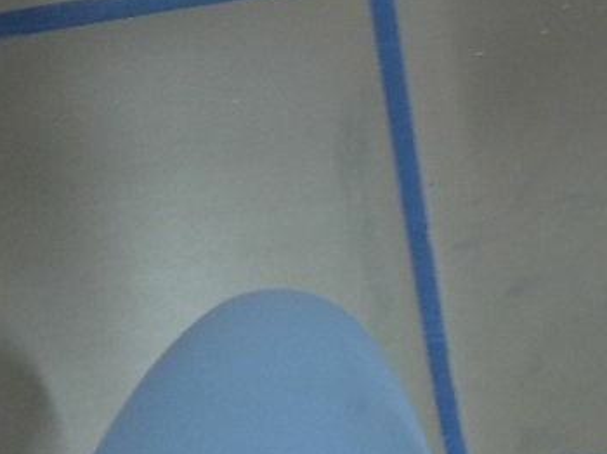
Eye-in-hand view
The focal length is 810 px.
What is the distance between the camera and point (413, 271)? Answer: It's about 34.9 centimetres away.
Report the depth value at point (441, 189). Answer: I'd say 33.7 centimetres.
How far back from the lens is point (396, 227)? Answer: Roughly 34.5 centimetres from the viewpoint.
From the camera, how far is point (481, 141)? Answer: Point (481, 141) sits about 32.9 centimetres away.
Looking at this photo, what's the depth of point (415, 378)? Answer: 36.3 centimetres or so.
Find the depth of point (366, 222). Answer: Around 34.7 centimetres.
